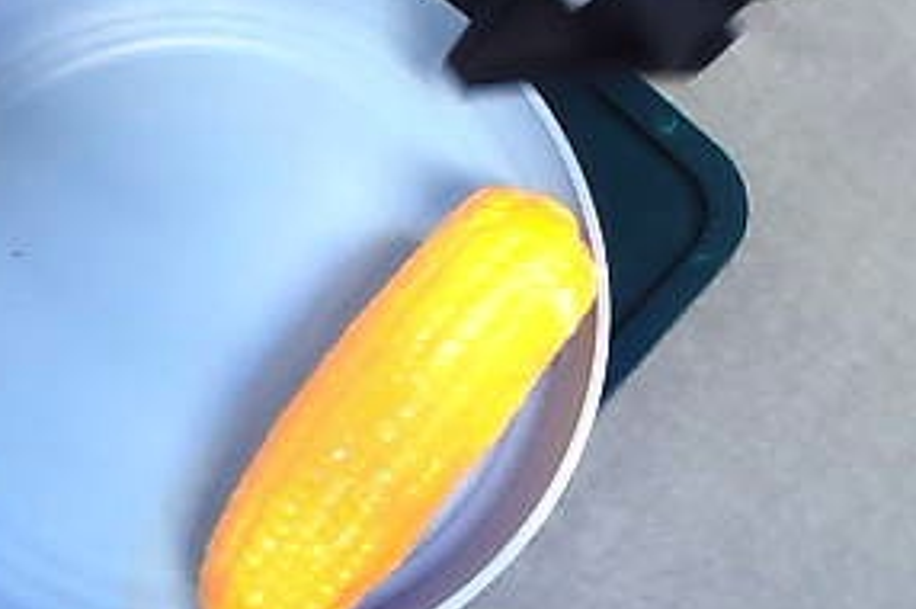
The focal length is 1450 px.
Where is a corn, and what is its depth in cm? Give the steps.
Pixel: (430, 373)
Opposite edges: (311, 373), (455, 486)
Size in the image = sqrt((455 - 311)**2 + (486 - 373)**2) = 183 px
True size ~ 4.5 cm
Distance from the camera = focal length * true size / size in the image = 1450 * 4.5 / 183 = 35.7 cm
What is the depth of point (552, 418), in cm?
37.5
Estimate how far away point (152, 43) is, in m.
0.404
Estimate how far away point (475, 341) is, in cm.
35.6
